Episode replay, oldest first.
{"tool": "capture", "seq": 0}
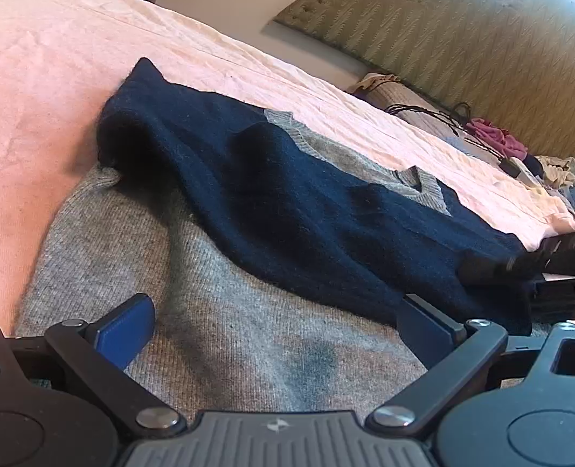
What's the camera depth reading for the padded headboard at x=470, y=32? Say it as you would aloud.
one thousand two hundred fifty-five millimetres
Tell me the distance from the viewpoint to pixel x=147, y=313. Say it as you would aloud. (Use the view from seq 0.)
one hundred thirty millimetres
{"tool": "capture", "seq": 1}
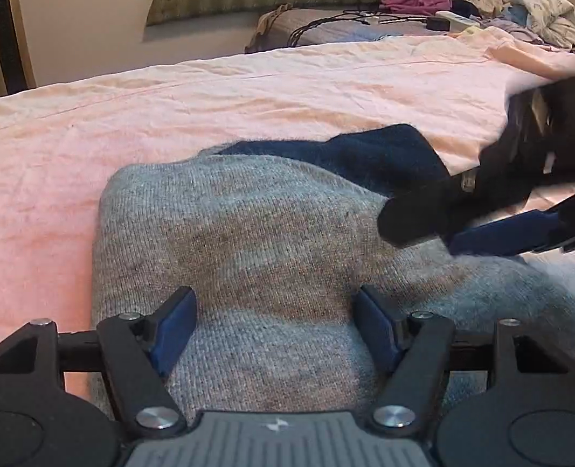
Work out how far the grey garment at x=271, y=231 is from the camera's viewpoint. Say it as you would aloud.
one hundred fifty-nine millimetres
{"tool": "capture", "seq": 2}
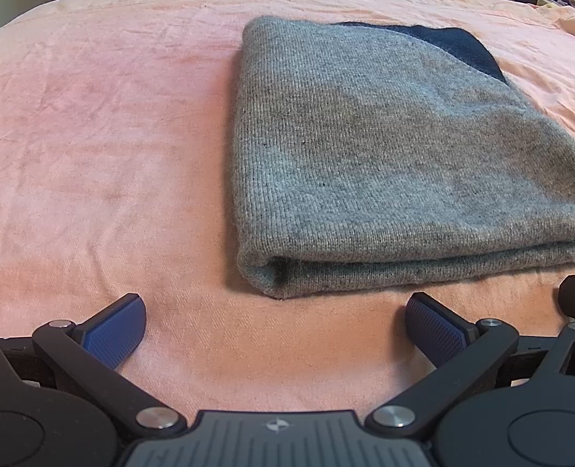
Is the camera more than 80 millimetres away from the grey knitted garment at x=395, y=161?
yep
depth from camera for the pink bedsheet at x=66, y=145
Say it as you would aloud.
two hundred eighteen millimetres
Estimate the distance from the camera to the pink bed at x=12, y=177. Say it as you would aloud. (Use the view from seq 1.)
two hundred ninety-one millimetres
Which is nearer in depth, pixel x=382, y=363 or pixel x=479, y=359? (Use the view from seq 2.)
pixel x=479, y=359
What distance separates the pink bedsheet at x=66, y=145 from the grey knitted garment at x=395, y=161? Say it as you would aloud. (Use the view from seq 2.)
one hundred ninety-two millimetres
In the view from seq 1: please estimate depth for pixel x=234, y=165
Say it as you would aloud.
two hundred five millimetres
